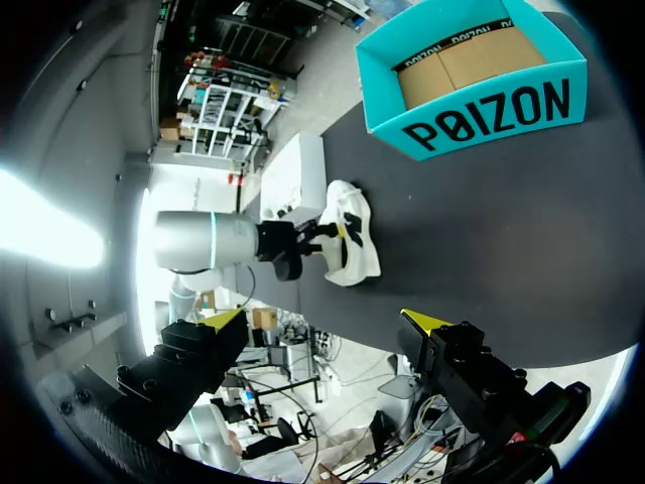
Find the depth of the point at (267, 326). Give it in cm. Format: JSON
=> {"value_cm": 276.2}
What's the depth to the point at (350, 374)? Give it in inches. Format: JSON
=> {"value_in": 63.3}
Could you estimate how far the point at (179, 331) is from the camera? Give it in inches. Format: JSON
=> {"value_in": 2.7}
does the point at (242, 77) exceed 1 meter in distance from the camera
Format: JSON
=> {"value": true}
